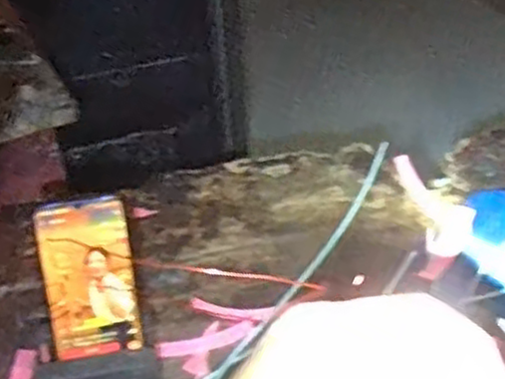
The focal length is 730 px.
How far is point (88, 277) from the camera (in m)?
0.611
